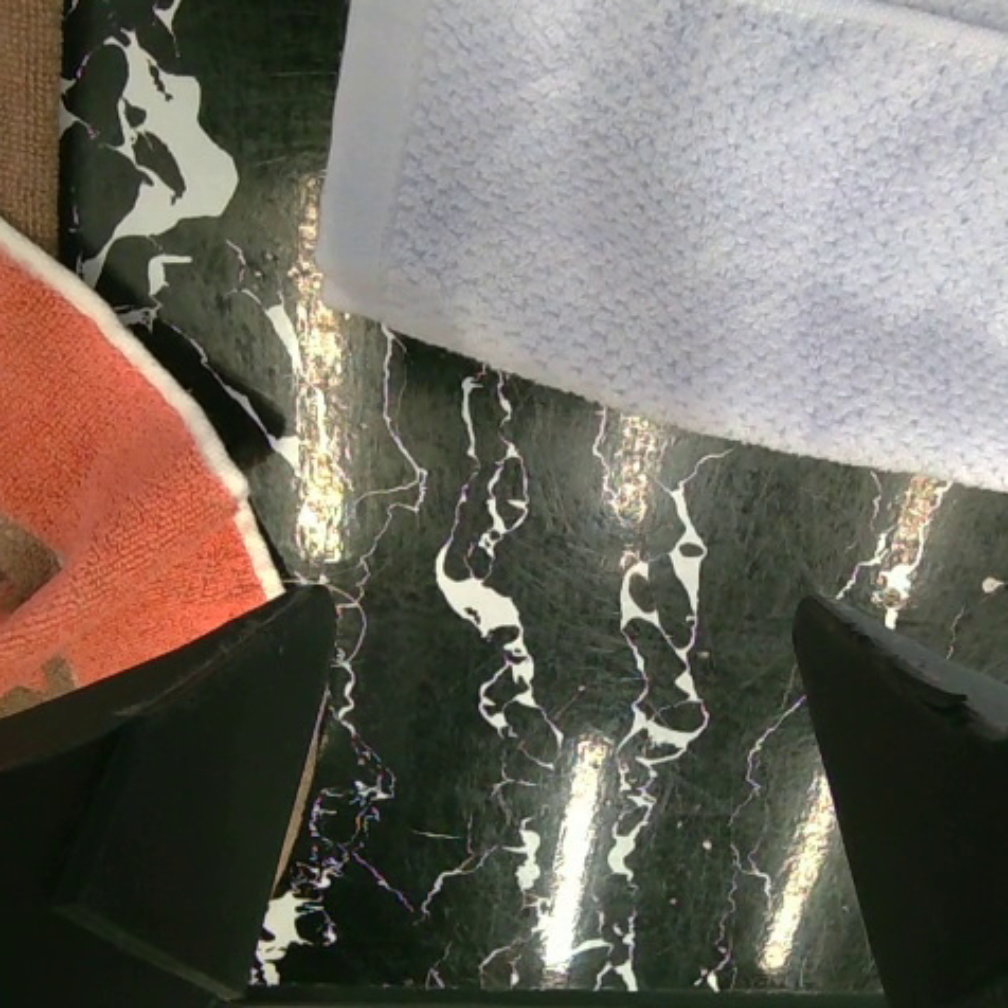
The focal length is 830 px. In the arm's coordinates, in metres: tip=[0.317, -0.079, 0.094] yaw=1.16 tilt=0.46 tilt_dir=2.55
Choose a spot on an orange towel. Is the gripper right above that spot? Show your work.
Orange towel: pixel (75, 530)
Going straight down, the gripper lands at: (539, 454)
Error right in the picture ≈ -0.118 m
Error up in the picture ≈ -0.012 m
Picture right, in the arm's axes = (cos(yaw), sin(yaw)) = (cos(1.16), sin(1.16)) = (0.399, 0.917)
Picture up, in the arm's axes = (-sin(yaw), cos(yaw)) = (-0.917, 0.399)
Move = error right × picture right + error up × picture up = -0.118 × (0.399, 0.917) + (-0.012) × (-0.917, 0.399) = (-0.036, -0.113) m
Target = tip + move = (0.317, -0.079) + (-0.036, -0.113) = (0.281, -0.192) m
Distance to move = √((-0.036)² + (-0.113)²) = 0.119 m
Lined up (within 0.02 m)? 0.119 ≥ 0.02, so no
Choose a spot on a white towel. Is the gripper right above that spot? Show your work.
White towel: pixel (937, 236)
Going straight down, the gripper lands at: (539, 454)
Error right in the picture ≈ 0.099 m
Error up in the picture ≈ 0.059 m
Picture right, in the arm's axes = (cos(yaw), sin(yaw)) = (cos(1.16), sin(1.16)) = (0.399, 0.917)
Picture up, in the arm's axes = (-sin(yaw), cos(yaw)) = (-0.917, 0.399)
Move = error right × picture right + error up × picture up = 0.099 × (0.399, 0.917) + 0.059 × (-0.917, 0.399) = (-0.015, 0.114) m
Target = tip + move = (0.317, -0.079) + (-0.015, 0.114) = (0.302, 0.035) m
Distance to move = √((-0.015)² + 0.114²) = 0.115 m
Lined up (within 0.02 m)? 0.115 ≥ 0.02, so no
